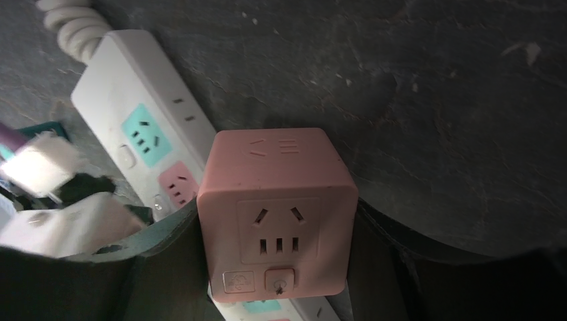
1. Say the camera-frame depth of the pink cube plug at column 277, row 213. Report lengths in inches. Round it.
4
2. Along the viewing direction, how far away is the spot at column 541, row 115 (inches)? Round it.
5
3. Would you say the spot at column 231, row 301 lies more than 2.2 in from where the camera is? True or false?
True.
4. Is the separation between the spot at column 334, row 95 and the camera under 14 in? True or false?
True.
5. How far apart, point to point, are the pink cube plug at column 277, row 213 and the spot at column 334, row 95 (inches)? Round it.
3
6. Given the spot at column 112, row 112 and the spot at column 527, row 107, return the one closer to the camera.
spot at column 527, row 107
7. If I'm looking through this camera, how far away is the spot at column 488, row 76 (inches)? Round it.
5
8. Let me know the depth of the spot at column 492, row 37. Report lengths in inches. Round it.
5
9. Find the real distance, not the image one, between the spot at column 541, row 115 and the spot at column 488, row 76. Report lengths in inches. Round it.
1
